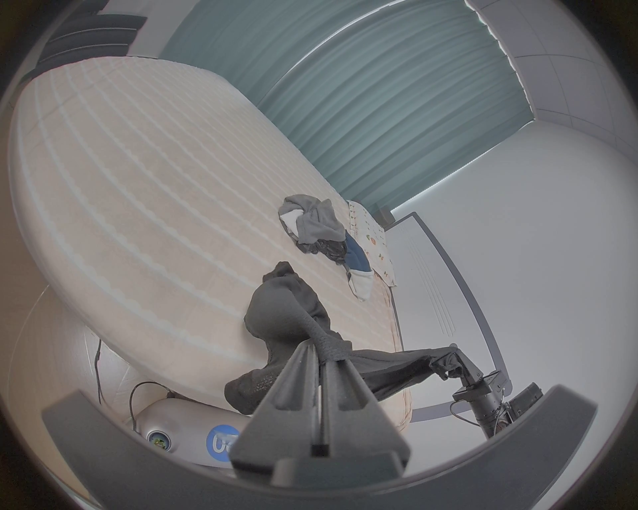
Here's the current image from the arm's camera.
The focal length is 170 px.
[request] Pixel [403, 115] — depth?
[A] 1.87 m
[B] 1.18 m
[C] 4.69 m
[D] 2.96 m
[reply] [B]
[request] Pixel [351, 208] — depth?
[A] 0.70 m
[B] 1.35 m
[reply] [B]
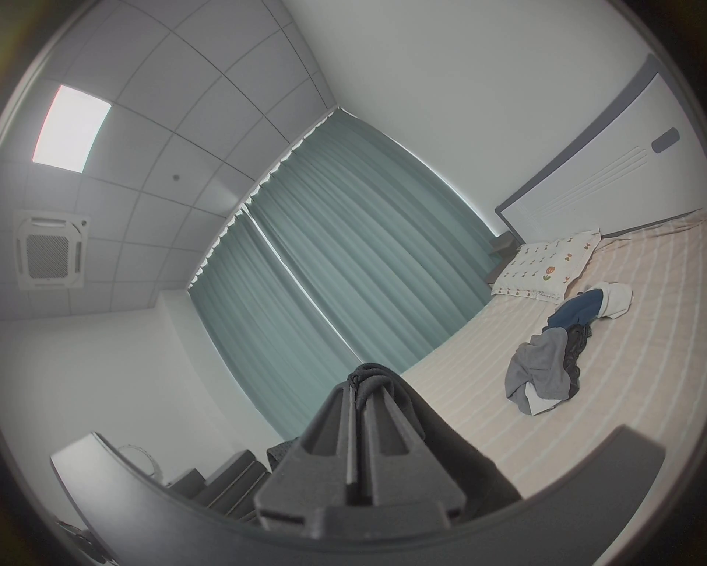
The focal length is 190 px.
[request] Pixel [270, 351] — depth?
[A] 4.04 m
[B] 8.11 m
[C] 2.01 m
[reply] [C]
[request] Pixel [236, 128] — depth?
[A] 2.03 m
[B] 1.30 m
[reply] [B]
